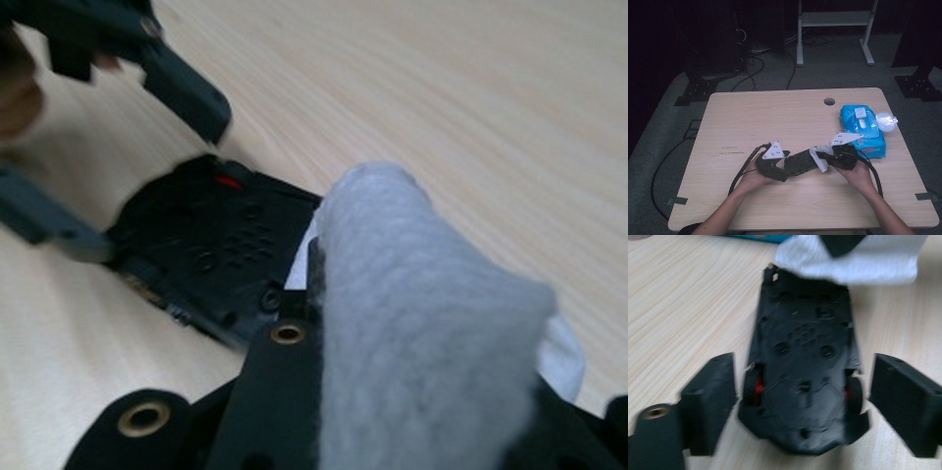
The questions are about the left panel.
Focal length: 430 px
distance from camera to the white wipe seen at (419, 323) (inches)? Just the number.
2.5
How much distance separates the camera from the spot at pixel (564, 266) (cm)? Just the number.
18.6
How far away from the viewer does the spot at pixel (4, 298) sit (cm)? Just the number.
18.3
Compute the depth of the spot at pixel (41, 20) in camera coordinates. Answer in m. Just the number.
0.152
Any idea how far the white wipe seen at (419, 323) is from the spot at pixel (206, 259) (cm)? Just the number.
11.5
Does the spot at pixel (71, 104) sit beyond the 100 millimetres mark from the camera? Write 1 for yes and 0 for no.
1
